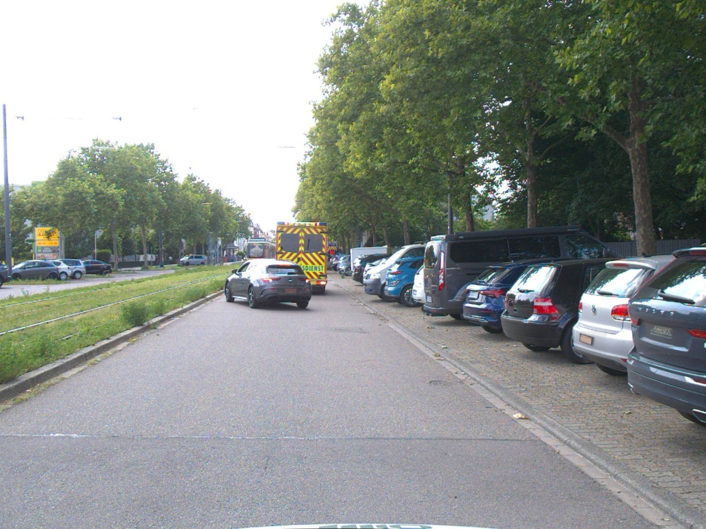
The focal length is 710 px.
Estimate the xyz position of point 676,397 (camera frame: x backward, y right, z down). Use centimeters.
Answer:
(-548, 246, 97)

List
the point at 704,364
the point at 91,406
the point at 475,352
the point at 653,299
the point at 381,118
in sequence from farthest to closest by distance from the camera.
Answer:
1. the point at 381,118
2. the point at 475,352
3. the point at 91,406
4. the point at 653,299
5. the point at 704,364

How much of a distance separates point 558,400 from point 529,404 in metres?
0.36

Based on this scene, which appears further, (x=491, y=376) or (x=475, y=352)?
(x=475, y=352)

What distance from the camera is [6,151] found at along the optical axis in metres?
46.4

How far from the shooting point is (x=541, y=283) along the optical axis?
38.1ft

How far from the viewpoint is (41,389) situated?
8.04 meters

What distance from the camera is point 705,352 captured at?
17.1ft

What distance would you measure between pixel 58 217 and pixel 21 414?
172 feet

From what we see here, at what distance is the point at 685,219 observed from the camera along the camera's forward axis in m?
27.0

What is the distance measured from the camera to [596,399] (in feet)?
25.5

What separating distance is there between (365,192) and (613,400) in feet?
179

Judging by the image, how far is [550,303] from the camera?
1027cm

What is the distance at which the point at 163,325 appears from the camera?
15.6 meters

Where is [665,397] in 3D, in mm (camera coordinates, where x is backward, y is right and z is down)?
(-5714, 2477, 1010)

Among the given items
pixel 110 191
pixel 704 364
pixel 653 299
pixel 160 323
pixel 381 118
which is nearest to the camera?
pixel 704 364

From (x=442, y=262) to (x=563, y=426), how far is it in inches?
386

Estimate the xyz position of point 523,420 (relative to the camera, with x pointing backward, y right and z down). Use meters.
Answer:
(-7.16, 1.70, 1.49)

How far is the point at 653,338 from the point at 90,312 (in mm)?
15441

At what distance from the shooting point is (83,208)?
182ft

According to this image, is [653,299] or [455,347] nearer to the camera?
[653,299]

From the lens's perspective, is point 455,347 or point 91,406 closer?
point 91,406

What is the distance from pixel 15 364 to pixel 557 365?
7035 mm
